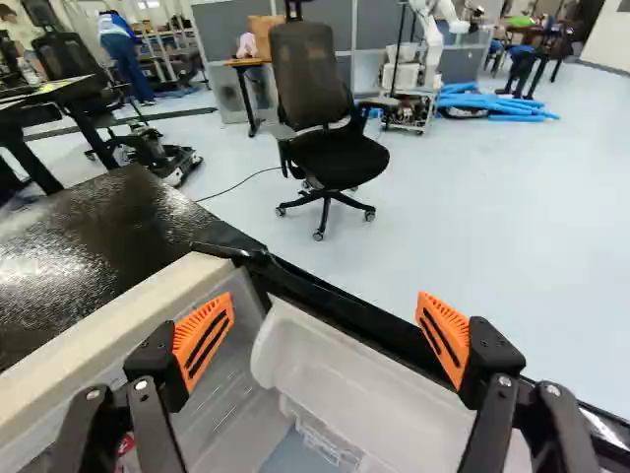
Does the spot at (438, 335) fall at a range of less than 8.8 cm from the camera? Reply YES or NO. NO
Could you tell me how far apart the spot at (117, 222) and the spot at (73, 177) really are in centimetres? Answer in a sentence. That's roughly 299 cm.
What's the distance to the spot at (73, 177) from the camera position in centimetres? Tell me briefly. Maybe 226 cm.
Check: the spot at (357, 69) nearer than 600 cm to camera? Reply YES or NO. YES
